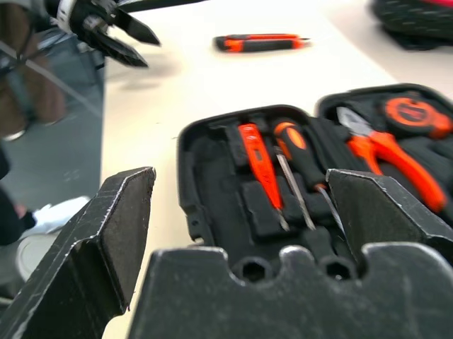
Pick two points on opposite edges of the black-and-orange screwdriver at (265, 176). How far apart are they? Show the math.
Actual size ≈ 1.8 cm
Edges: (257, 180), (275, 173)
Size in the image = √((275 - 257)² + (180 - 173)²) = 19 px
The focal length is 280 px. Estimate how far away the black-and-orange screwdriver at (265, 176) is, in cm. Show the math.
Depth = focal length · actual size / size in the image = 280 · 1.8 / 19 = 26.5 cm
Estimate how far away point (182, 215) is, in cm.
25.4
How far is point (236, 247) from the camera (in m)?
0.22
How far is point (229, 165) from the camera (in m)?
0.27
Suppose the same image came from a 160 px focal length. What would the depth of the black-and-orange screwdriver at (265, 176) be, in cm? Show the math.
Depth = focal length · actual size / size in the image = 160 · 1.8 / 19 = 15.2 cm
